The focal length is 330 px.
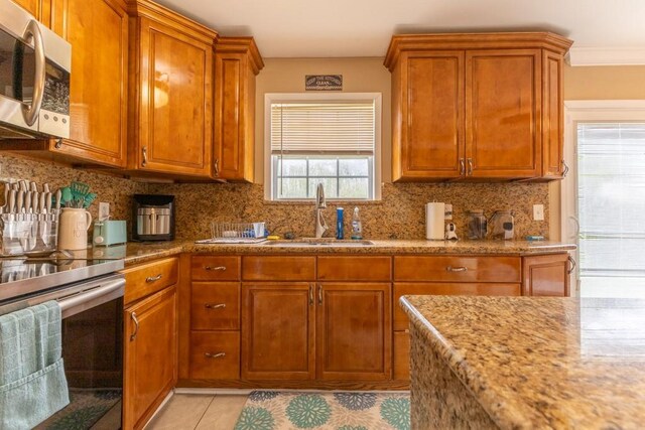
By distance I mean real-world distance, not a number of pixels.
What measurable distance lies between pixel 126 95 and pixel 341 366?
83.2 inches

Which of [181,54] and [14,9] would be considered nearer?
[14,9]

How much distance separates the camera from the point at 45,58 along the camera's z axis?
52.1 inches

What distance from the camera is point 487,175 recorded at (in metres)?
2.35

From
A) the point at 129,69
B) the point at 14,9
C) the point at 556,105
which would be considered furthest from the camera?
the point at 556,105

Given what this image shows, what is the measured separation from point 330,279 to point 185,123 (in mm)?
1425

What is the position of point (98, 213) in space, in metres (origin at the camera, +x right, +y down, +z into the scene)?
(-1.48, -0.01, 2.16)

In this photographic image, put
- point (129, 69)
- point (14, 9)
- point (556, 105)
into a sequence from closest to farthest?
point (14, 9), point (129, 69), point (556, 105)

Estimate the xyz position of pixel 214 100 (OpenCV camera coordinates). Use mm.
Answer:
(-786, -834, 2373)

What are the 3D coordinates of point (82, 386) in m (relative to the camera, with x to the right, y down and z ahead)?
(-0.87, 0.62, 1.18)

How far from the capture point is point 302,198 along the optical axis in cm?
276

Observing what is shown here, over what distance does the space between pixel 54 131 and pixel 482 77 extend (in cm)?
254

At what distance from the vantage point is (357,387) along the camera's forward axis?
2.06 meters

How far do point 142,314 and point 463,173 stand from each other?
218cm

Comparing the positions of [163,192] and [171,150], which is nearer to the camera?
[171,150]

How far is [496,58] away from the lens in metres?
2.34

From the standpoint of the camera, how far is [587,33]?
2.42 m

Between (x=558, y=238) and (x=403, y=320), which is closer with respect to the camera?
(x=403, y=320)

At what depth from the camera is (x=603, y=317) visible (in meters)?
0.66

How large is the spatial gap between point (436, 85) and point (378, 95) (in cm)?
52

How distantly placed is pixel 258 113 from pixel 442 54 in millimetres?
1482

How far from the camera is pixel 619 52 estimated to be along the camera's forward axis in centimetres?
263

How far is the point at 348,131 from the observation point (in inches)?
109
